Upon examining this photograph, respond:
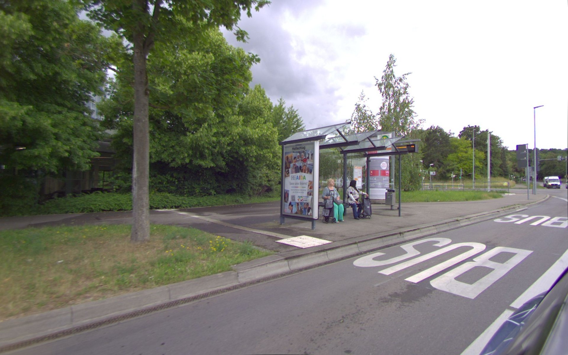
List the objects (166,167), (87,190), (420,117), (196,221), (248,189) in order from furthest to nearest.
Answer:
(420,117)
(248,189)
(166,167)
(87,190)
(196,221)

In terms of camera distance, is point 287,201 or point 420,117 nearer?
point 287,201

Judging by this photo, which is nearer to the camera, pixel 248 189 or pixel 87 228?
pixel 87 228

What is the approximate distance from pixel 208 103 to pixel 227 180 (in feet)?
39.9

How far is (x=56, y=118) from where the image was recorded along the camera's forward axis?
1016cm

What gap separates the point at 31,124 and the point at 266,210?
8.59 metres

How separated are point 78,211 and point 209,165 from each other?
5.70 meters

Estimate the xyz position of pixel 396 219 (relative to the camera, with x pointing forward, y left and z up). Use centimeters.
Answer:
(966, -381, -143)

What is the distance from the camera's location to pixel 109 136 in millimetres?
16648

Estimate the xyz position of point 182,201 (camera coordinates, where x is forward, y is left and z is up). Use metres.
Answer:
(14.56, 4.84, -1.33)

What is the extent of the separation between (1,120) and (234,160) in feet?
34.9

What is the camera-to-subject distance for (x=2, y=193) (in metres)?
10.9

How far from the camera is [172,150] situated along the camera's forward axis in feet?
48.4

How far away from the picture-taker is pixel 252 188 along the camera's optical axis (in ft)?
69.3

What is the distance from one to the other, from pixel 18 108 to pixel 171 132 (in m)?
7.10

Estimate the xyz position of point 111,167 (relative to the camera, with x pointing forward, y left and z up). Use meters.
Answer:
(16.56, 9.52, 0.34)

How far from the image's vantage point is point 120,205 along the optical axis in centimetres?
1266

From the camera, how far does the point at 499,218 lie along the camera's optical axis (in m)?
11.5

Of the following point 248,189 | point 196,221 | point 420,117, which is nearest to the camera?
point 196,221

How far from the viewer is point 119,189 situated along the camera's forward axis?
14.2 metres

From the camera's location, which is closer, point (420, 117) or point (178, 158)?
point (178, 158)

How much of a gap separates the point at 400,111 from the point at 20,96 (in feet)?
66.1

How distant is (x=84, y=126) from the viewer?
11.3 meters
